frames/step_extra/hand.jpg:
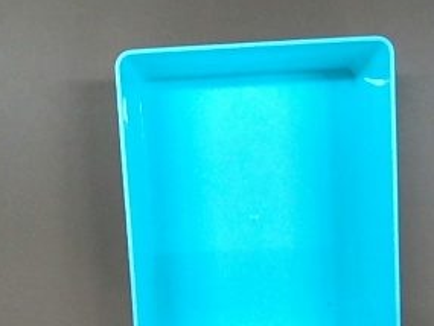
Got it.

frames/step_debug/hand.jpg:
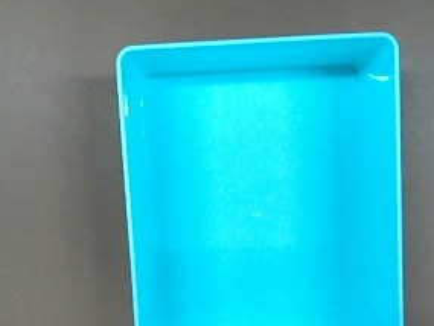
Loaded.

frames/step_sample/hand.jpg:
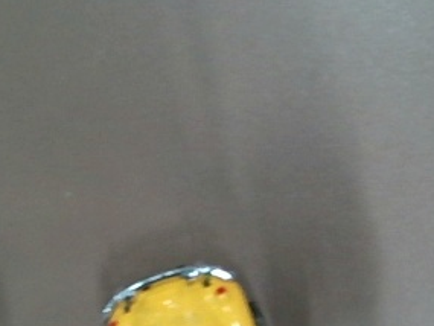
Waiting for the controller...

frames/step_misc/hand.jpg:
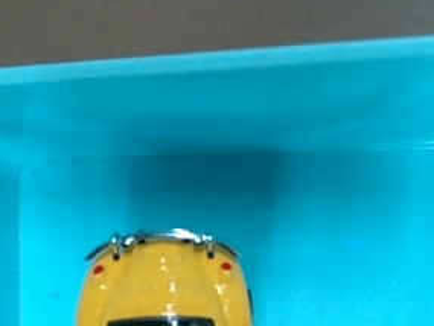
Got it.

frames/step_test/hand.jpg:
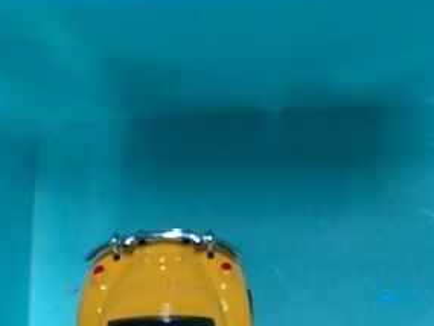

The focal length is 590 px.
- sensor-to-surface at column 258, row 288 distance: 17.4 cm.
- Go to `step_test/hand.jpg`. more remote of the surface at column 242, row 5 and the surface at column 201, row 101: The surface at column 201, row 101.
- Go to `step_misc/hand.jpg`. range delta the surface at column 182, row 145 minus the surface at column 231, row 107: 5.4 cm.
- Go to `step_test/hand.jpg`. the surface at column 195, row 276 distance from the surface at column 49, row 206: 7.8 cm.
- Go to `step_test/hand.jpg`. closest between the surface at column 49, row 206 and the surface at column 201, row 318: The surface at column 201, row 318.
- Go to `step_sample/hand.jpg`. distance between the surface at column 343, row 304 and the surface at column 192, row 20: 9.2 cm.
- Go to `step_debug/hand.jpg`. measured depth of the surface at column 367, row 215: 56.0 cm.
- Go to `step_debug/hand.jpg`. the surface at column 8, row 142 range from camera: 61.1 cm.
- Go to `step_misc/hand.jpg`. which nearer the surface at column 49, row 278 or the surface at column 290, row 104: The surface at column 290, row 104.
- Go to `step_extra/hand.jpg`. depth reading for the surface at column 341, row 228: 60.9 cm.
